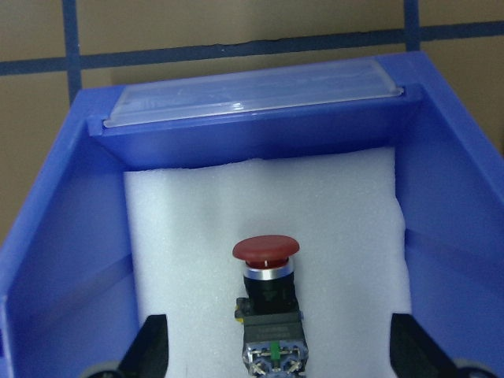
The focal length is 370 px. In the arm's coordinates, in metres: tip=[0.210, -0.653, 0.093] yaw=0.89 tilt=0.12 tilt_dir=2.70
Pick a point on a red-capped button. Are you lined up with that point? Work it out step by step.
Red-capped button: at (266, 251)
Going straight down, the gripper lands at: (279, 294)
Error right in the picture ≈ -0.007 m
Error up in the picture ≈ 0.026 m
Picture right, in the arm's axes = (cos(yaw), sin(yaw)) = (cos(0.89), sin(0.89)) = (0.629, 0.777)
Picture up, in the arm's axes = (-sin(yaw), cos(yaw)) = (-0.777, 0.629)
Move = error right * picture right + error up * picture up = -0.007 * (0.629, 0.777) + 0.026 * (-0.777, 0.629) = (-0.025, 0.011) m
New position = tip + move = (0.210, -0.653) + (-0.025, 0.011) = (0.185, -0.642) m
Length of the move = sqrt((-0.025)^2 + 0.011^2) = 0.027 m
Lined up (within 0.02 m)? 0.027 >= 0.02, so no
